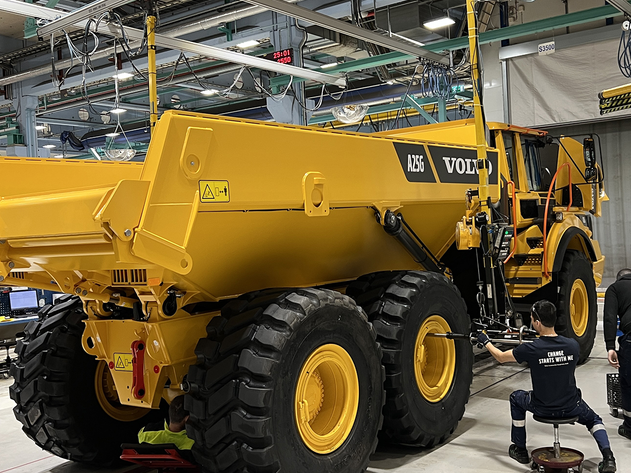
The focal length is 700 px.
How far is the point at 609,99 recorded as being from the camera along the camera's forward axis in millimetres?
9139

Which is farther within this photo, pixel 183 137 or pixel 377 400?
pixel 377 400

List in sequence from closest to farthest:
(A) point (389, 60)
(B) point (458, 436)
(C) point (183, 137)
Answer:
(C) point (183, 137)
(B) point (458, 436)
(A) point (389, 60)

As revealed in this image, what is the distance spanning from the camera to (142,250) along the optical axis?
12.0 ft

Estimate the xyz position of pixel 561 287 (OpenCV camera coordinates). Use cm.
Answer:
(272, 56, 762)

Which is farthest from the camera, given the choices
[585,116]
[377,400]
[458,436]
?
[585,116]

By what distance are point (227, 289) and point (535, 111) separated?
465 inches

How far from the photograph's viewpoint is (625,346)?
5.48 meters

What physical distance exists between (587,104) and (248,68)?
7152 mm

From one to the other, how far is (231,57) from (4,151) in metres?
12.7

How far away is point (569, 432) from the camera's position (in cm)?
569

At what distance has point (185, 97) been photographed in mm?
19748

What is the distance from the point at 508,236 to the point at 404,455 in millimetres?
2160

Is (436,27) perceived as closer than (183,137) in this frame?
No

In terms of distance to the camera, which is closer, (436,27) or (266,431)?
(266,431)

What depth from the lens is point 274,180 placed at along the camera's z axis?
4.36 metres

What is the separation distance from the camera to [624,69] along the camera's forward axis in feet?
42.3

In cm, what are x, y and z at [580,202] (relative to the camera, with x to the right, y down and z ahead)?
(333, -43, 866)

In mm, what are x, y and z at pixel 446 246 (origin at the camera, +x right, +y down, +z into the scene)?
(1254, 101, 6633)

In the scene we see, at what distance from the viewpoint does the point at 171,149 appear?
3789 millimetres

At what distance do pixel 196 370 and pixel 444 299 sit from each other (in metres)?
2.31

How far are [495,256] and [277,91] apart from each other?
7020mm

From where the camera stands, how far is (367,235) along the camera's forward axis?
17.7 ft
